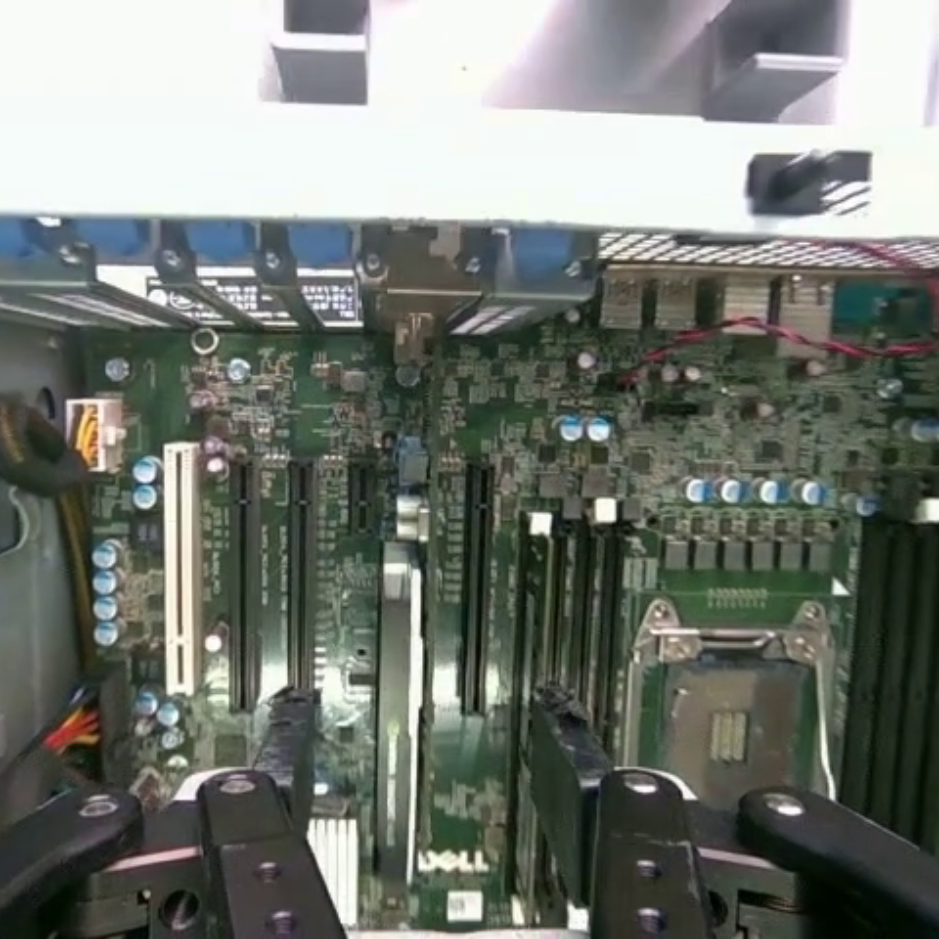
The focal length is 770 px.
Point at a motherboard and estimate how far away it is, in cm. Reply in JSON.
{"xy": [423, 527], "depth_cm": 20.0}
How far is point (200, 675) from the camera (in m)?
0.271
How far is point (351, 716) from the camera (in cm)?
27.7
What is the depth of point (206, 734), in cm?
27.6
